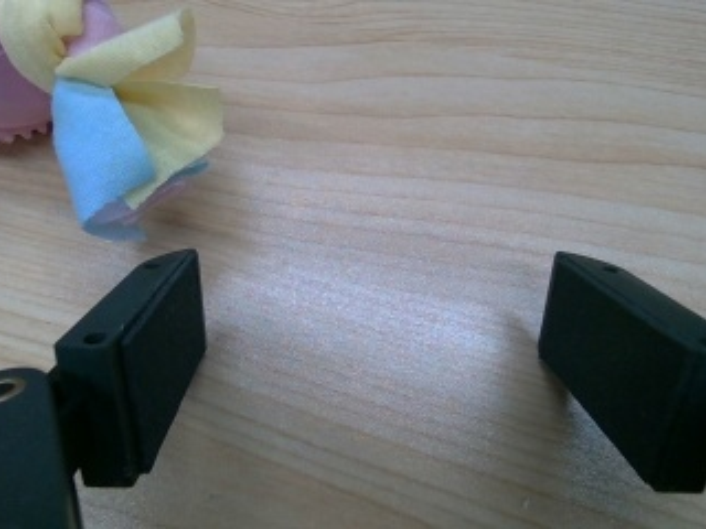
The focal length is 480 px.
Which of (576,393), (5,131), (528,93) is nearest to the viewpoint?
(576,393)

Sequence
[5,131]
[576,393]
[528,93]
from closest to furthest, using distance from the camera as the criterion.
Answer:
[576,393]
[5,131]
[528,93]

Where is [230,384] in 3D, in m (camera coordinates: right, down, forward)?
(-0.025, 0.025, 0.098)

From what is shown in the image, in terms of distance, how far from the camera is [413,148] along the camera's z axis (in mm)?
129

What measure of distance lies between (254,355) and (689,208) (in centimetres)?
11.2

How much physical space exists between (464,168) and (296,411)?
0.07m

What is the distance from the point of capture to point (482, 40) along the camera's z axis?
0.15m

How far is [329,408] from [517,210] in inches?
2.63

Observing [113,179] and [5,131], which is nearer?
[113,179]

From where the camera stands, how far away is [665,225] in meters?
0.12

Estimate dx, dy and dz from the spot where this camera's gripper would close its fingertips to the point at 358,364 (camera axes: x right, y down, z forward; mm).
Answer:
(-3, 15, -12)

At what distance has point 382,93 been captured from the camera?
138 mm

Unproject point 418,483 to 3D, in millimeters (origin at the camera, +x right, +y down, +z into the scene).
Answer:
(12, 41, 90)

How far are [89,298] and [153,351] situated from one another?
1.96 inches

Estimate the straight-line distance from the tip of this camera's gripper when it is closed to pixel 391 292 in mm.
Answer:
6

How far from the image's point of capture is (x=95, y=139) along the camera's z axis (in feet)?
0.29

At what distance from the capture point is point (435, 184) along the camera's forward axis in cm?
12.4

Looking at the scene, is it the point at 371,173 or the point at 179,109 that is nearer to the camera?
the point at 179,109

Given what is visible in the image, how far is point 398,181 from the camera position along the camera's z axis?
0.406 ft

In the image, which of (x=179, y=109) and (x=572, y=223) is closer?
(x=179, y=109)

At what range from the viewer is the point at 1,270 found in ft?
0.35

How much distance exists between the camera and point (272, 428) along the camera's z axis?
9.4 cm

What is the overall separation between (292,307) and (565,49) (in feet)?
0.39

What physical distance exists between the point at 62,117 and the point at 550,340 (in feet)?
0.35

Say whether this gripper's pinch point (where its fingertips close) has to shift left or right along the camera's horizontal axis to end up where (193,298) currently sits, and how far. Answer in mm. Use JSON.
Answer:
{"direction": "left", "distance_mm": 33}

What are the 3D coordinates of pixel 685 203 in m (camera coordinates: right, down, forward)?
(0.083, -0.015, 0.124)

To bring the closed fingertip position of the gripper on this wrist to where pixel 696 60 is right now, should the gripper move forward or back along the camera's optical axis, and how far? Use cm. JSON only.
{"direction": "forward", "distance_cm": 3.7}
